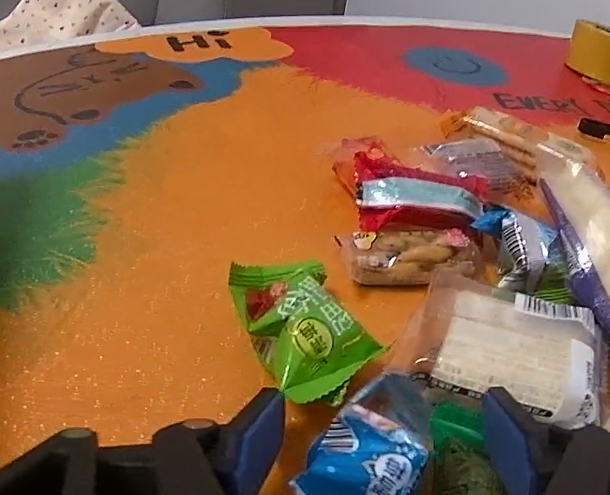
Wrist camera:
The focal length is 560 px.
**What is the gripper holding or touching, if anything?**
Nothing clearly held; packets lie between its fingers

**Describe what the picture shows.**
A pile of wrapped snacks lies on a brightly painted table, with dark gripper fingers at the bottom edge.

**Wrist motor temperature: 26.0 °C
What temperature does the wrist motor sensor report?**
26.0 °C

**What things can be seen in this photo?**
Snack packets, a painted table, yellow tape, gripper fingers

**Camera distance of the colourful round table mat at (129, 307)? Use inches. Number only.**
8.3

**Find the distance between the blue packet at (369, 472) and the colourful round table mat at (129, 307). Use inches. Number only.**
4.8

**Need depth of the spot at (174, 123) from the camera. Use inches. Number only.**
12.8

